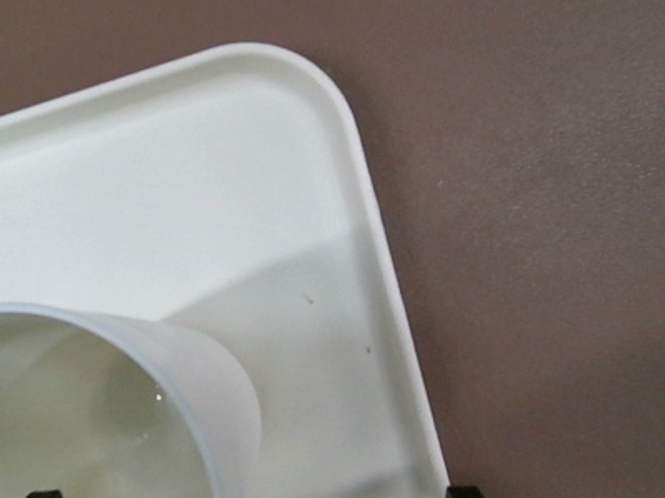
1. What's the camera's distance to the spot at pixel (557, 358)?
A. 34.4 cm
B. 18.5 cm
B
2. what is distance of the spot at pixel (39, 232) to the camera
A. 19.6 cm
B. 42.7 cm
A
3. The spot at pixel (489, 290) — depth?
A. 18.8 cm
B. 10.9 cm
A
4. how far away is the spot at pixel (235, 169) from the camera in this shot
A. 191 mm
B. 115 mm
A
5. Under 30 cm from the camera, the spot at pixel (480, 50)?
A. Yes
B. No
A
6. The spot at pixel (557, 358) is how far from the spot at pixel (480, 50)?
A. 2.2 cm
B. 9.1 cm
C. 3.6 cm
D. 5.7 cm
B
